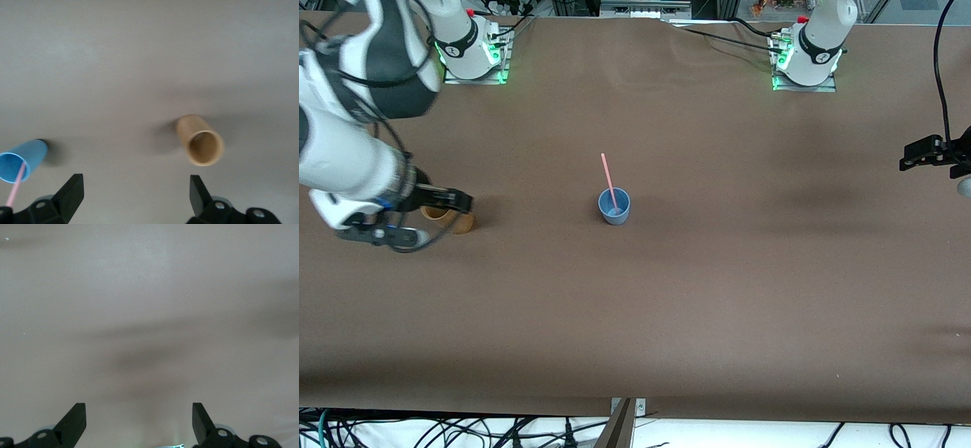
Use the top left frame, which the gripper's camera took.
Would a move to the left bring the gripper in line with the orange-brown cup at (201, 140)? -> no
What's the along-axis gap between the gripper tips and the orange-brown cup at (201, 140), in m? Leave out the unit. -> 0.309
